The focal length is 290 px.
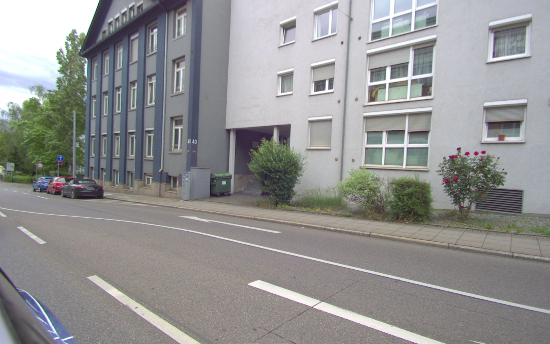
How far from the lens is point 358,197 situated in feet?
34.9

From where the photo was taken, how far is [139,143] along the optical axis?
21690 millimetres

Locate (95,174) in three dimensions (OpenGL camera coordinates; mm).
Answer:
(-16930, -285, -27671)

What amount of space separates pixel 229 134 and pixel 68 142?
30732 mm

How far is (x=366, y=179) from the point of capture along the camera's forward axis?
10.8 m

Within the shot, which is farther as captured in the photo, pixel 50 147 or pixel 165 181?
pixel 50 147

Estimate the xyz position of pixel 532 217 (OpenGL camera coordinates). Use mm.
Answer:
(8192, -1414, -8958)

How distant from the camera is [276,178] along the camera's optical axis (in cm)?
1272

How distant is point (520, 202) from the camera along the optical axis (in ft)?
30.8

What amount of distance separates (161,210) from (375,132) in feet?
34.2

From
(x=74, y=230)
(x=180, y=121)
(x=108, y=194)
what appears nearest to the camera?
(x=74, y=230)

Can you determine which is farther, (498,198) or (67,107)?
(67,107)

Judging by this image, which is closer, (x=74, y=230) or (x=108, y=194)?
(x=74, y=230)

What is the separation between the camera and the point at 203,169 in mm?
17261

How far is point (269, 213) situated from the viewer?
38.3ft

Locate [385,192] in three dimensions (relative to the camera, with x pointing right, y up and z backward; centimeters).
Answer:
(406, -75, -1012)

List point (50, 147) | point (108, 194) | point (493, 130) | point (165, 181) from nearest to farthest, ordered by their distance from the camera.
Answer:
point (493, 130) < point (165, 181) < point (108, 194) < point (50, 147)

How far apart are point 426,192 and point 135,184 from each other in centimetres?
2014

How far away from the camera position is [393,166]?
40.0 ft

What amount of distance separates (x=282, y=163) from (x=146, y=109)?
14.0 m

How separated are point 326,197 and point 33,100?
51.5 meters

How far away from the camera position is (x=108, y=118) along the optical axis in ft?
85.0

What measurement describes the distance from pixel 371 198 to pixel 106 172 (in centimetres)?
2438
